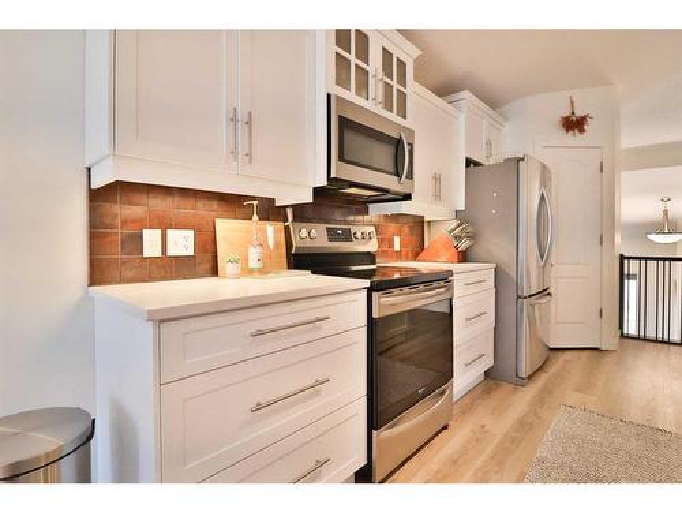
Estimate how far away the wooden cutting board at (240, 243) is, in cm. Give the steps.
Endpoints: (215, 247), (287, 247)
True span ≈ 34.2 cm
Apparent span = 287 - 215 = 72 px
Focal length ≈ 370 px
Depth = focal length * true span / apparent span = 370 * 34.2 / 72 = 175.8 cm
